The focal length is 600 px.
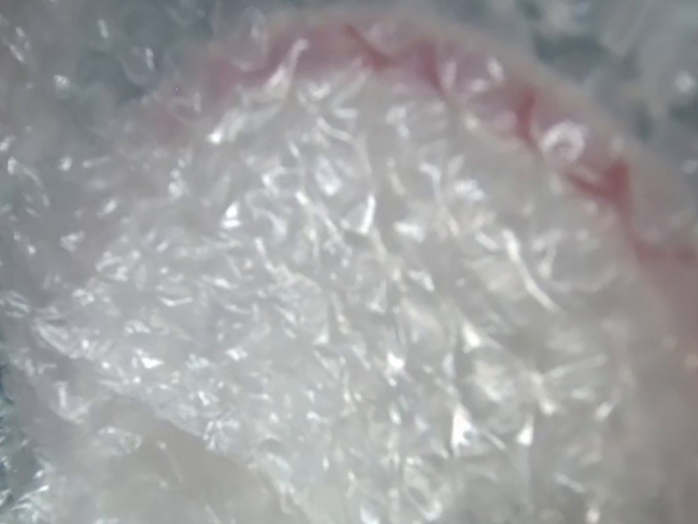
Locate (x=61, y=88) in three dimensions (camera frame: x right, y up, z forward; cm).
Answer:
(-6.0, 3.2, 12.8)

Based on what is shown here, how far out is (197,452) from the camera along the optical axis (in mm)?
107

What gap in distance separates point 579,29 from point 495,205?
0.064ft

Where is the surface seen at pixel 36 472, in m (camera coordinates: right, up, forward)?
(-0.077, -0.048, 0.139)

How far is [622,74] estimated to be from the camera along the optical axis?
0.069 metres

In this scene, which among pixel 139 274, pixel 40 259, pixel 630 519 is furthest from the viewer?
pixel 40 259

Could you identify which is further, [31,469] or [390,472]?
[31,469]

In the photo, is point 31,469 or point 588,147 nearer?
point 588,147

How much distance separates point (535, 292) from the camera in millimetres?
75

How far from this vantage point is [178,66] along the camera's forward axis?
0.108m

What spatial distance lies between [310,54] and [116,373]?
2.73 inches

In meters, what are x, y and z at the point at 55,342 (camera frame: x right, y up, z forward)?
(-0.066, -0.017, 0.131)

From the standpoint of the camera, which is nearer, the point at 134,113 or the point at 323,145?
the point at 323,145

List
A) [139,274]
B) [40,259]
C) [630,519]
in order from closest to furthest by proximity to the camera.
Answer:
[630,519] < [139,274] < [40,259]

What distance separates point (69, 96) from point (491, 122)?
91mm

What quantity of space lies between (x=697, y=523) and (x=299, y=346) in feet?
0.187

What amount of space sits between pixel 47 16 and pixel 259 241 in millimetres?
73

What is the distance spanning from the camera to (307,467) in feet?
0.312

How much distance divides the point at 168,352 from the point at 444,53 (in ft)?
0.222

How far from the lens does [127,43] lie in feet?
0.378

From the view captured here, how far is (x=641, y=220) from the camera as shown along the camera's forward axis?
6.9 centimetres

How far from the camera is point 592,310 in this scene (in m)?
0.072

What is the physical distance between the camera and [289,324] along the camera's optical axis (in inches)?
3.75
